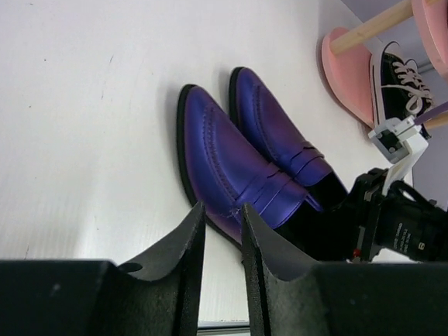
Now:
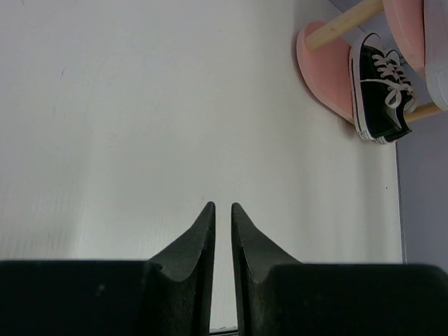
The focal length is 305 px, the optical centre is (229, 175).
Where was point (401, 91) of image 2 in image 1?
[422, 98]
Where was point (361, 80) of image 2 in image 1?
[382, 85]
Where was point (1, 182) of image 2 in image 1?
[53, 160]
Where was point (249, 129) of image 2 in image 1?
hidden
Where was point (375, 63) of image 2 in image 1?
[396, 70]
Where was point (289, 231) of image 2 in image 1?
hidden
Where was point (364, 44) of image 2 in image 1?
[385, 51]
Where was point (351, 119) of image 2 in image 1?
[371, 124]
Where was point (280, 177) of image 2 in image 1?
hidden
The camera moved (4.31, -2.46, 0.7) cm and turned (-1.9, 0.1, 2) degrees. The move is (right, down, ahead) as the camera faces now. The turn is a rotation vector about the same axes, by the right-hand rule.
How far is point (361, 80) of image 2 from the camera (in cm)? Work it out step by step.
Match in image 1: (382, 85)
Lens distortion: small
With the camera's turn undone = (382, 85) rotated by (1.9, -0.1, -2) degrees = (380, 69)
Shift in x = 380 - 361 = 19 px
Pixels from centre = 380 - 229 = 151 px
Depth = (focal length * move right - pixels from centre * move ahead) / shift = (305 * 4.31 - 151 * 0.7) / 19 = (1314.55 - 105.7) / 19 = 1208.85 / 19 = 63.6 cm
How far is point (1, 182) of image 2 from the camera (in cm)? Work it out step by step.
Match in image 1: (53, 160)
Lens distortion: small
With the camera's turn undone = (53, 160) rotated by (1.9, -0.1, -2) degrees = (51, 156)
Shift in x = 51 - 1 = 50 px
Pixels from centre = 51 - 229 = -178 px
Depth = (focal length * move right - pixels from centre * move ahead) / shift = (305 * 4.31 - (-178) * 0.7) / 50 = (1314.55 - (-124.6)) / 50 = 1439.15 / 50 = 28.8 cm
